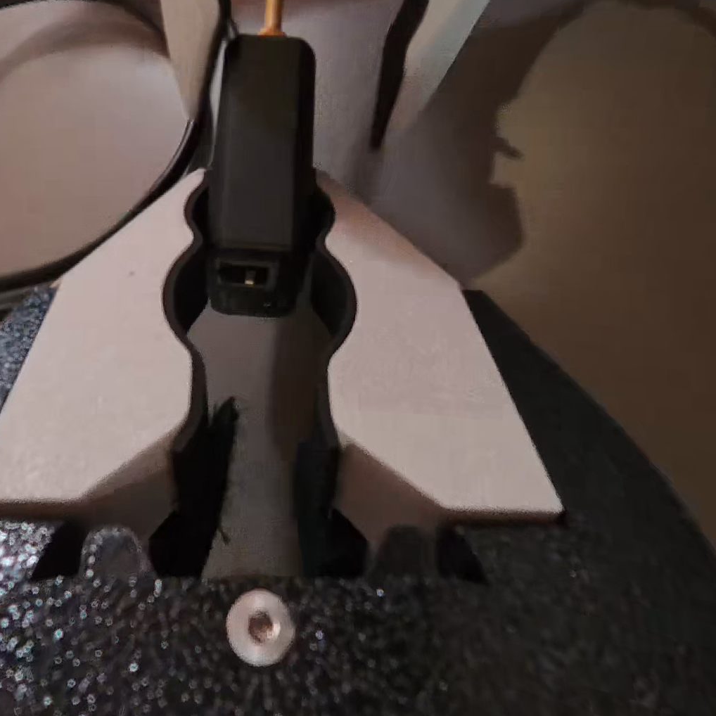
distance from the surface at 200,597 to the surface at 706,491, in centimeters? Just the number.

12.9

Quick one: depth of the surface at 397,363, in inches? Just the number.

3.4

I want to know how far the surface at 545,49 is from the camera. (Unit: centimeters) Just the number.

18.2

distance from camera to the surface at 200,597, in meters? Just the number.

0.056

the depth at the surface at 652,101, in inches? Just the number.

6.9

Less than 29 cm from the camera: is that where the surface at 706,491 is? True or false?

True.

